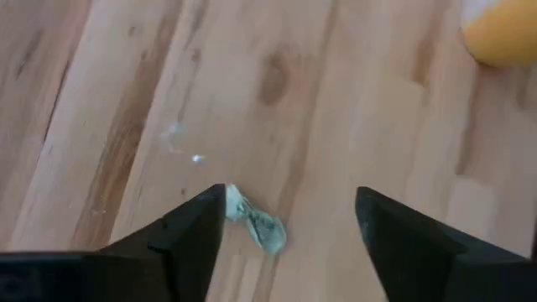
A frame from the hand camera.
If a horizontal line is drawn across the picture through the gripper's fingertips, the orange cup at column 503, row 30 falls above it.
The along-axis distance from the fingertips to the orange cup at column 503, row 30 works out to 10 centimetres.
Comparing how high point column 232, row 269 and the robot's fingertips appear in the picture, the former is lower.
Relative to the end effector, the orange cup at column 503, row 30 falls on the right.
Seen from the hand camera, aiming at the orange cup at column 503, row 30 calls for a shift up.
